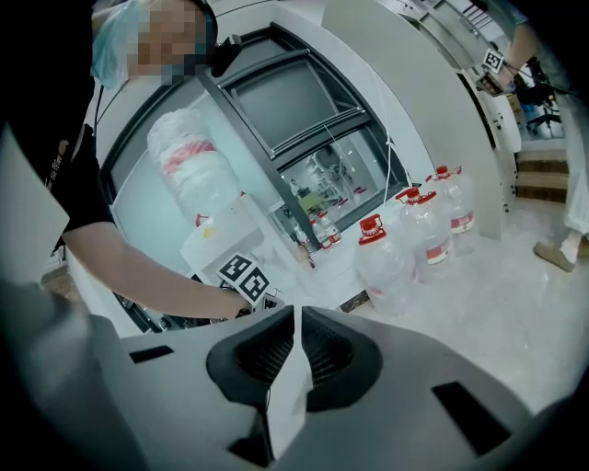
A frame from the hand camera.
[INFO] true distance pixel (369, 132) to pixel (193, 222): 143.6 centimeters
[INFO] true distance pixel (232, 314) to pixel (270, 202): 87.7 centimeters
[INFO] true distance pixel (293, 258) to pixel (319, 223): 48.2 centimeters
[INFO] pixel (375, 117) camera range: 82.6 centimeters
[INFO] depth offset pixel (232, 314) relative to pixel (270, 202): -78.0 centimeters
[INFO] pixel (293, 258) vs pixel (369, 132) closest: Pixel (293, 258)
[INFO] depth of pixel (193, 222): 45.8 centimeters
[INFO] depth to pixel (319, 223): 84.6 centimeters
